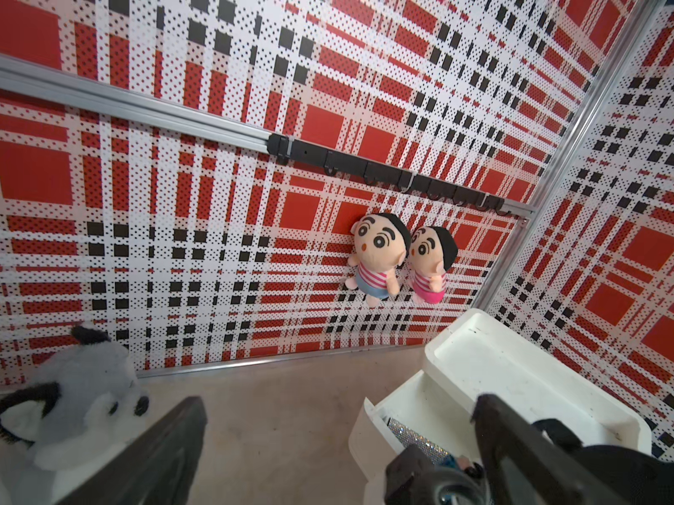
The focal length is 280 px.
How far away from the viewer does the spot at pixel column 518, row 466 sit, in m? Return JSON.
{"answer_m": 0.074}
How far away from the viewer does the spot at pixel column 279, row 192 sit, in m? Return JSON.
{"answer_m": 0.512}
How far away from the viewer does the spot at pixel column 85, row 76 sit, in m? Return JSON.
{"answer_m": 0.336}
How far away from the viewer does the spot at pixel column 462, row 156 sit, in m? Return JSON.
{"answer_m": 0.641}
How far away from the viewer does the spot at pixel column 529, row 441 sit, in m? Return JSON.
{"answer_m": 0.072}
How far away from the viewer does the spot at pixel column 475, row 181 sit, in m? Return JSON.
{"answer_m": 0.693}
